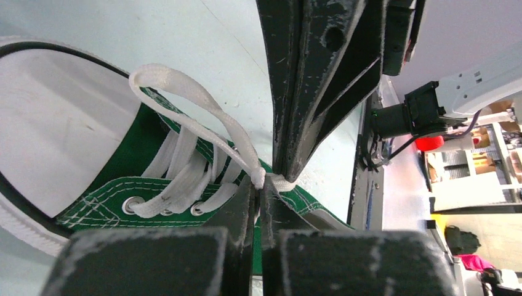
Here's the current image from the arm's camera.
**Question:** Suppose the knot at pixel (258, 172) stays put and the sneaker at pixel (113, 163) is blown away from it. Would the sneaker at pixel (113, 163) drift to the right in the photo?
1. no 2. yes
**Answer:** 1

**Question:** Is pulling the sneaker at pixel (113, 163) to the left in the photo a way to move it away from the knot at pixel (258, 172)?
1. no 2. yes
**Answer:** 2

